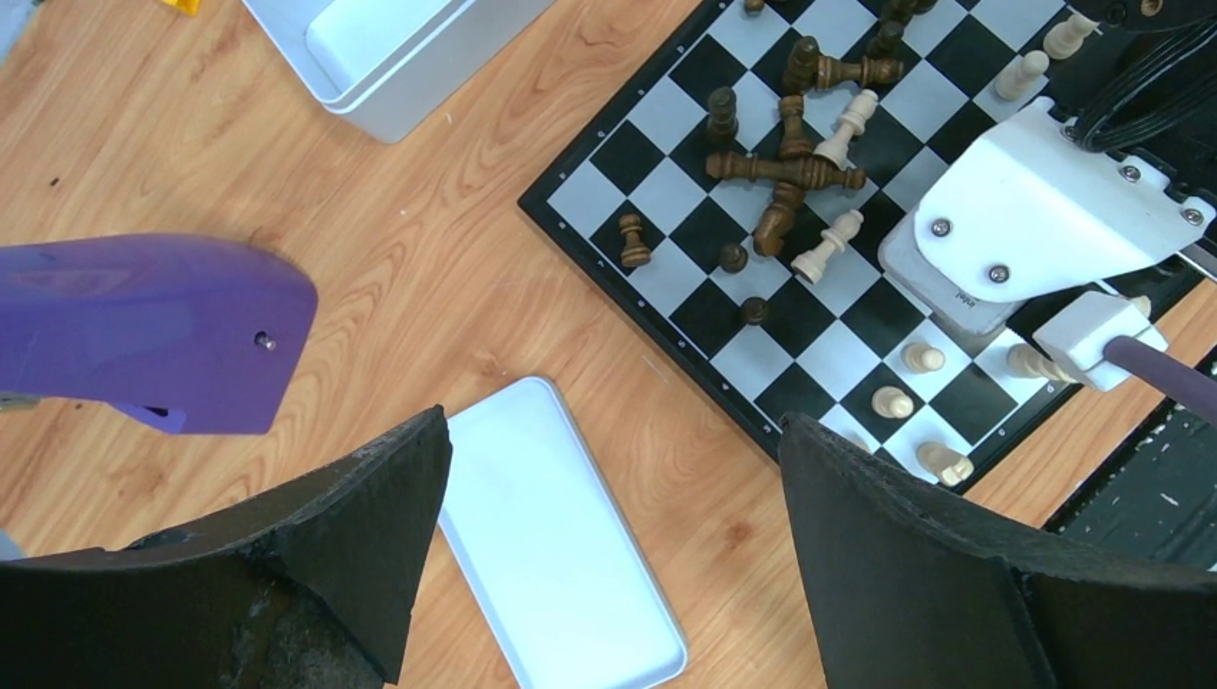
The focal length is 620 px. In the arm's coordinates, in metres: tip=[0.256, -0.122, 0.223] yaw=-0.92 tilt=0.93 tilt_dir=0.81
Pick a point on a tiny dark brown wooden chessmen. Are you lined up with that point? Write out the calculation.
Tiny dark brown wooden chessmen: pixel (636, 254)
Where the gripper would land if lowered vertically: (688, 392)
Gap right in the image: about -0.026 m
Gap up in the image: about 0.074 m
Image right, in the arm's axes = (cos(yaw), sin(yaw)) = (cos(-0.92), sin(-0.92)) = (0.606, -0.796)
Image up, in the arm's axes = (-sin(yaw), cos(yaw)) = (0.796, 0.606)
Move = gap right * image right + gap up * image up = -0.026 * (0.606, -0.796) + 0.074 * (0.796, 0.606) = (0.043, 0.066) m
Goal = tip + move = (0.256, -0.122) + (0.043, 0.066) = (0.299, -0.056) m
Length of the move = sqrt(0.043^2 + 0.066^2) = 0.079 m
Lined up (within 0.02 m)? 0.079 >= 0.02, so no
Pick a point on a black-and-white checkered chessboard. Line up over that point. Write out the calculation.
Black-and-white checkered chessboard: pixel (808, 365)
Where the gripper would land if lowered vertically: (688, 392)
Gap right in the image: about 0.065 m
Gap up in the image: about 0.016 m
Image right, in the arm's axes = (cos(yaw), sin(yaw)) = (cos(-0.92), sin(-0.92)) = (0.606, -0.796)
Image up, in the arm's axes = (-sin(yaw), cos(yaw)) = (0.796, 0.606)
Move = gap right * image right + gap up * image up = 0.065 * (0.606, -0.796) + 0.016 * (0.796, 0.606) = (0.052, -0.042) m
Goal = tip + move = (0.256, -0.122) + (0.052, -0.042) = (0.308, -0.164) m
Length of the move = sqrt(0.052^2 + (-0.042)^2) = 0.067 m
Lined up before moving (within 0.02 m)? 0.067 >= 0.02, so no
